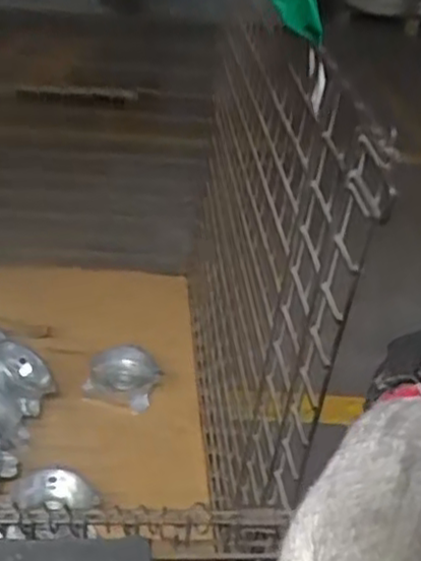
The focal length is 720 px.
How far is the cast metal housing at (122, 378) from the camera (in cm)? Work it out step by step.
Opposite edges: (91, 360), (159, 381)
Actual size ~ 13.3 cm
Size in pixels = sqrt((159 - 91)**2 + (381 - 360)**2) = 71 px
Distance from the camera = focal length * actual size / size in pixels = 720 * 13.3 / 71 = 134.9 cm
